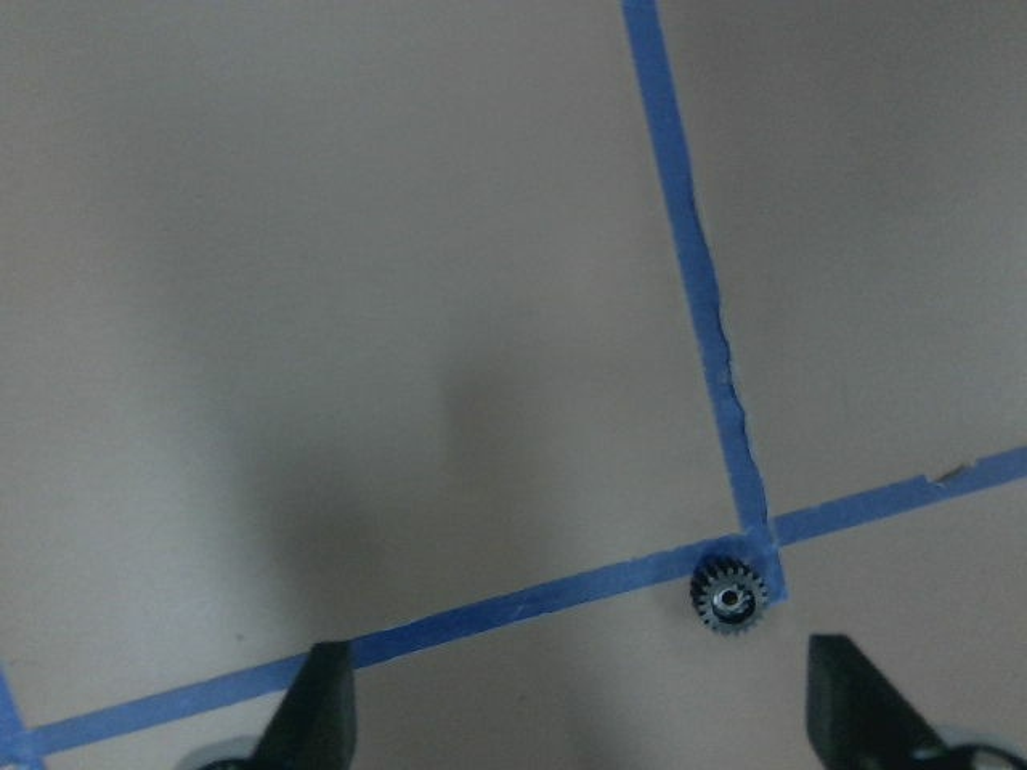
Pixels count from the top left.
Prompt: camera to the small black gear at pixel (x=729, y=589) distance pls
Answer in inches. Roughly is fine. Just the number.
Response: 9

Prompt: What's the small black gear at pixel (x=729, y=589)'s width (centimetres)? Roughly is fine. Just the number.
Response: 2

